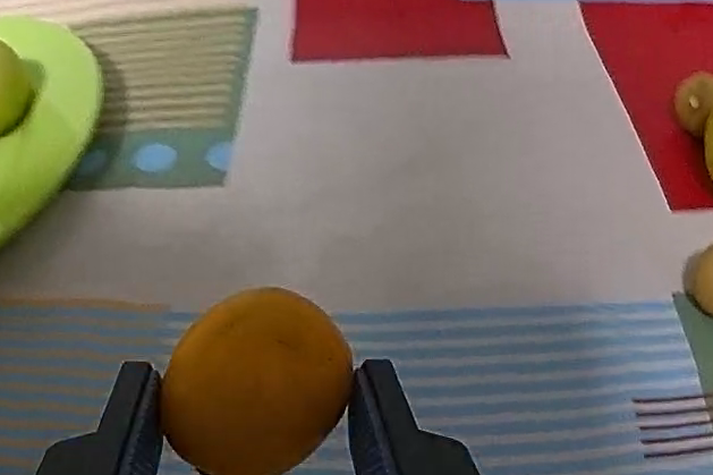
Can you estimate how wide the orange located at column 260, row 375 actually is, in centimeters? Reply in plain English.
Edge to edge, the orange located at column 260, row 375 spans 2.9 cm.

